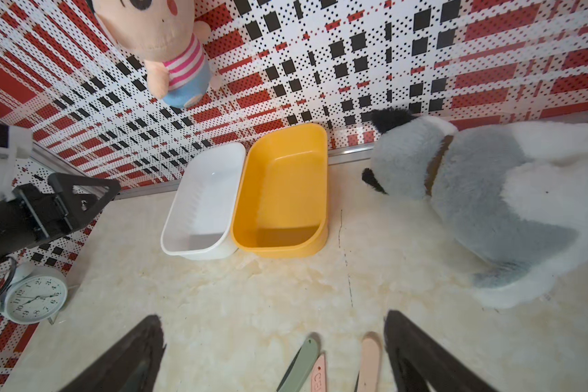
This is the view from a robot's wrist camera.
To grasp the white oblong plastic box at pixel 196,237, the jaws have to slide left.
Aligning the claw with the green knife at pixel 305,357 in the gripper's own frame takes 4.7 cm to the right and 21.8 cm down.
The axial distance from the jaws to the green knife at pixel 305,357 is 12.3 cm.
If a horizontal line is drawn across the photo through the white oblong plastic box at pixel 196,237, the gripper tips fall below it.
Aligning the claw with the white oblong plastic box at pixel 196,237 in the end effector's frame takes 16.4 cm to the left and 20.7 cm down.
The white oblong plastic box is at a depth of 51.1 cm.
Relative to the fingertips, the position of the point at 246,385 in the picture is lower.
